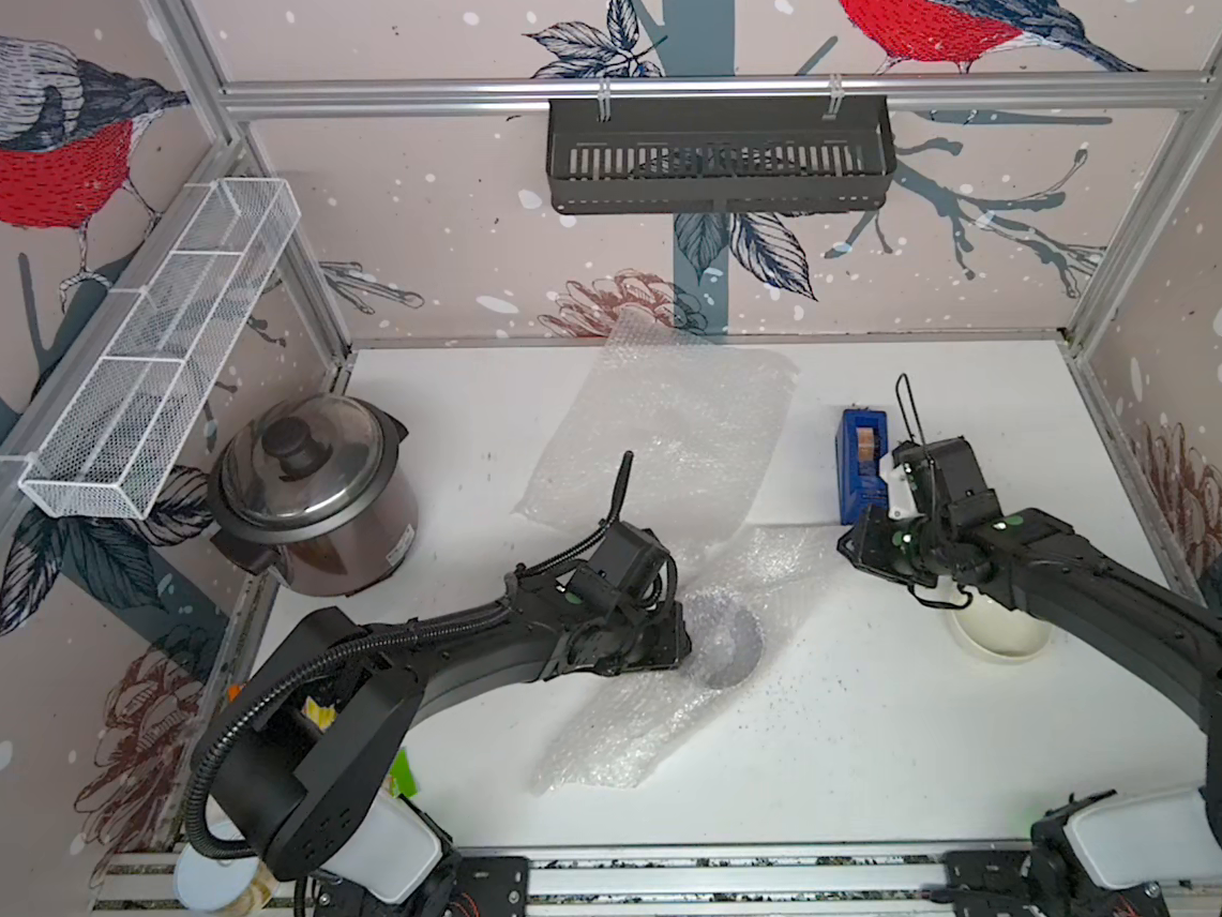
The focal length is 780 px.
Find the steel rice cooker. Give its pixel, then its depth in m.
(313, 492), 0.856 m
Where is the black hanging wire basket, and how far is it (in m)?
(643, 161), 1.083 m
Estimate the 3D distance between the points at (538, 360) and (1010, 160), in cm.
74.4
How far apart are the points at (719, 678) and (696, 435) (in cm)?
38.3
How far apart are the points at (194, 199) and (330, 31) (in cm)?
25.1
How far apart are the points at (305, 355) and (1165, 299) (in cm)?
127.2
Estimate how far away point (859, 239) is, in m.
1.153
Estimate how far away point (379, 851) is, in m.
0.571
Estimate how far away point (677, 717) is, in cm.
80.4
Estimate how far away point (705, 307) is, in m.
1.246
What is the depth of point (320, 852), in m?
0.455
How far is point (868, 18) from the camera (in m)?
0.918
